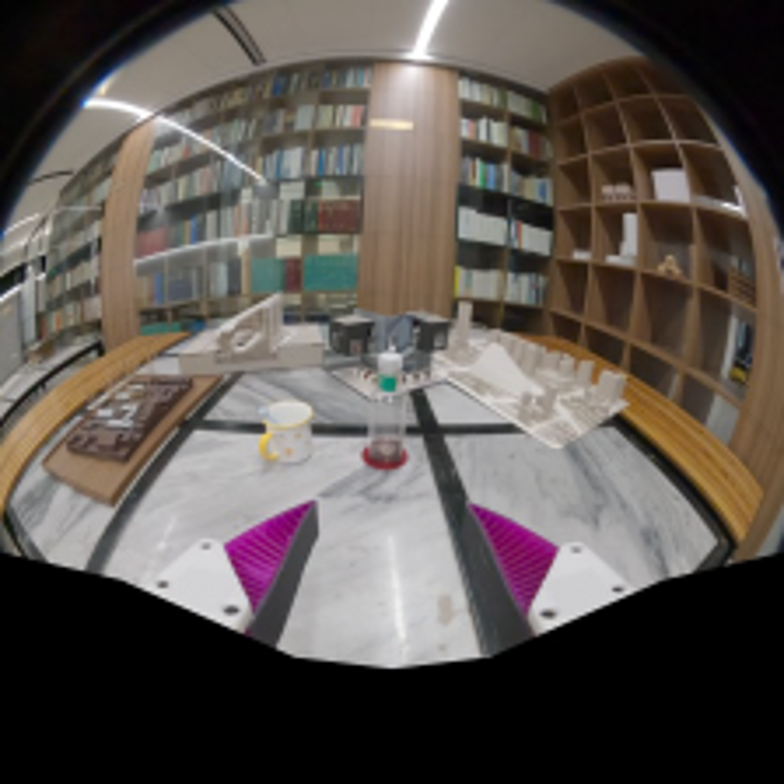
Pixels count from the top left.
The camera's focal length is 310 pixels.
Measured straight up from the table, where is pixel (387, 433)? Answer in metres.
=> 0.079 m
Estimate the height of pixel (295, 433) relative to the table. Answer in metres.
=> 0.070 m
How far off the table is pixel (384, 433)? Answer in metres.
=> 0.079 m
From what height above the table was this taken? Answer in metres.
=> 0.361 m
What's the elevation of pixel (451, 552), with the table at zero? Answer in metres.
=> 0.000 m
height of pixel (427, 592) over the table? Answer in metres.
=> 0.000 m
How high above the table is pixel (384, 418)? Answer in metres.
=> 0.109 m
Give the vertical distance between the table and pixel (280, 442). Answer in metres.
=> 0.052 m
